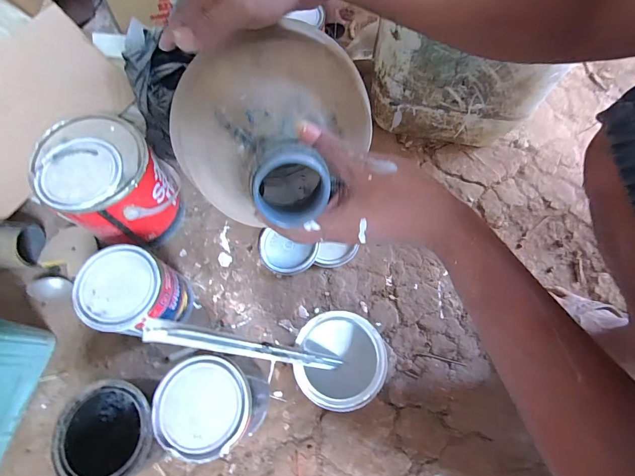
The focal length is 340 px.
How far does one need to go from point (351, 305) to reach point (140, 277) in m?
0.31

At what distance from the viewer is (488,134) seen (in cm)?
60.3

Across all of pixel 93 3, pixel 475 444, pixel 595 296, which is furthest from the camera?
pixel 93 3

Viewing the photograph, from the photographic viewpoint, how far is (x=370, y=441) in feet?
1.56

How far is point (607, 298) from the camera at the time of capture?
54.7 centimetres

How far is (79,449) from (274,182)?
42.4cm

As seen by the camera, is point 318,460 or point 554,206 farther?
point 554,206

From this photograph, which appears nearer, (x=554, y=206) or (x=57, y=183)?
(x=57, y=183)

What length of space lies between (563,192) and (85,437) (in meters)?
0.83

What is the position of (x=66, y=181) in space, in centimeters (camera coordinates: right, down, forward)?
(-31.9, -7.1, 43.2)

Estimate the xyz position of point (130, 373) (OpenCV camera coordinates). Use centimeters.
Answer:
(-28.4, 20.6, 51.6)

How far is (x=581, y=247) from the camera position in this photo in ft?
1.92

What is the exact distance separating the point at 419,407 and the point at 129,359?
1.452 ft

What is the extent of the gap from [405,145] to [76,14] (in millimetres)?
770

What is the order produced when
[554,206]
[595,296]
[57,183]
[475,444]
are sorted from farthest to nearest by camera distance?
[554,206]
[595,296]
[475,444]
[57,183]

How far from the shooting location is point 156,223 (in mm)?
551

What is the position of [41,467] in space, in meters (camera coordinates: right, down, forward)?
(-0.385, 0.319, 0.472)

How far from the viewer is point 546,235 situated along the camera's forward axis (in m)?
0.59

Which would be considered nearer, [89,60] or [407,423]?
[407,423]

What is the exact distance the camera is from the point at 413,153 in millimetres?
663

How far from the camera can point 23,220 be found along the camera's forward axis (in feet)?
1.84

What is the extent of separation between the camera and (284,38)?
0.31 meters

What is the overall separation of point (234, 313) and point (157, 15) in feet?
2.11
